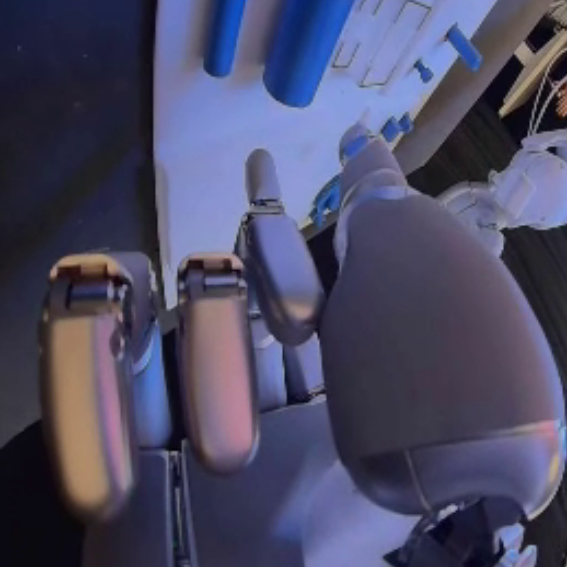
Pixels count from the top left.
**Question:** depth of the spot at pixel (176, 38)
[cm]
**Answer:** 10.9

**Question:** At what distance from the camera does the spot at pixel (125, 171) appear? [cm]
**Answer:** 15.6

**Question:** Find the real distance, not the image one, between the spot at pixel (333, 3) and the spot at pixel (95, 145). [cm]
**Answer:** 12.8

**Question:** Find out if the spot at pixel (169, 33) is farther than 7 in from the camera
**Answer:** no

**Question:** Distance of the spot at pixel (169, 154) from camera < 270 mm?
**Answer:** yes

